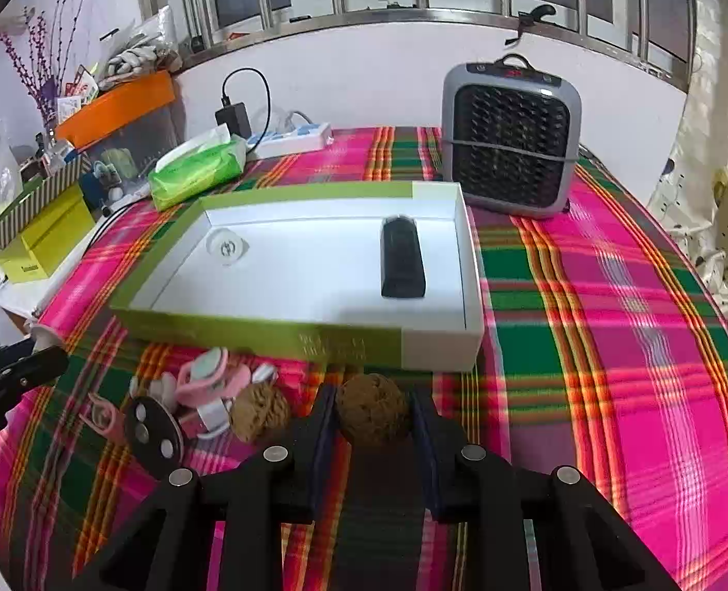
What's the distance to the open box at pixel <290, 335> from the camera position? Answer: 0.154 m
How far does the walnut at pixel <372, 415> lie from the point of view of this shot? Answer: 0.101 m
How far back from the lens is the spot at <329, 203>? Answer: 0.259 m
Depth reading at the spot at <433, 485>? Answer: 0.069 m
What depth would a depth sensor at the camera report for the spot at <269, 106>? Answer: 0.503 m
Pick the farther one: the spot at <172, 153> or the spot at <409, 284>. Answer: The spot at <172, 153>
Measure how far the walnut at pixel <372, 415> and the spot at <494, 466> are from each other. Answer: 0.045 m
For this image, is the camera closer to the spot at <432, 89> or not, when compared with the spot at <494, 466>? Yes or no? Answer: No
